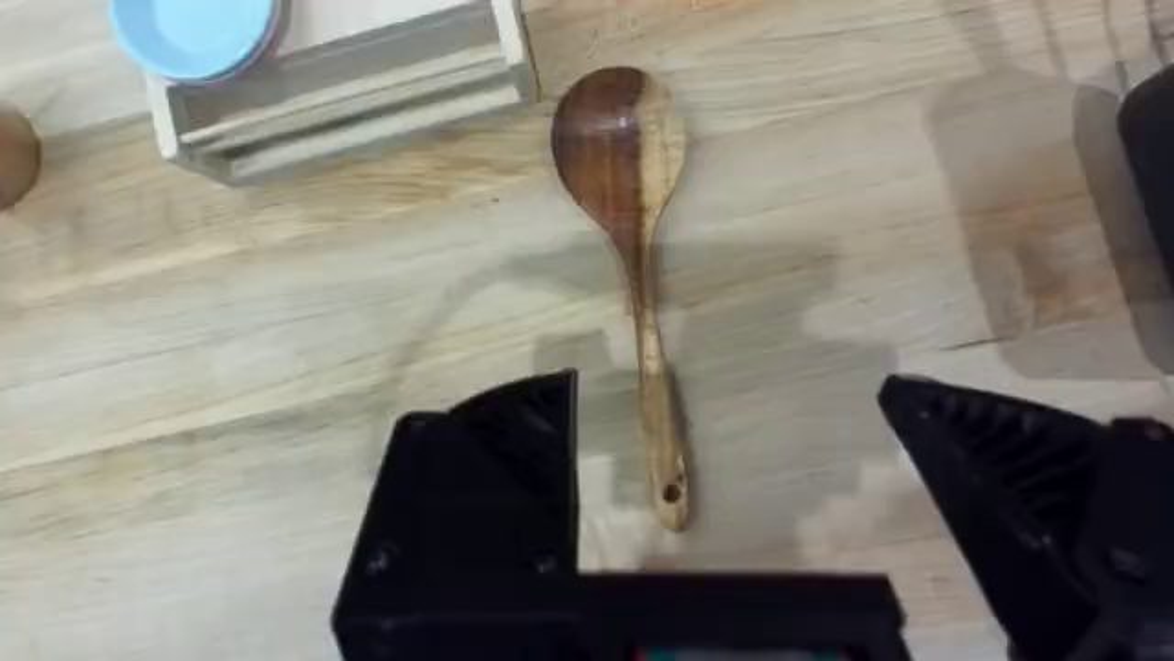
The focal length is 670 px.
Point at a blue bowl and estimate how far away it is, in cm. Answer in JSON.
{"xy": [193, 28], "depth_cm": 30.9}
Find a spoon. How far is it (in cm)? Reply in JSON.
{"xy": [635, 219], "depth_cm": 35.0}
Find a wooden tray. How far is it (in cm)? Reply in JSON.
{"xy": [349, 92], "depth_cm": 33.0}
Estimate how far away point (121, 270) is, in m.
0.38
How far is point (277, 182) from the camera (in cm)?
37.5
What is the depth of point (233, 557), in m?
0.37
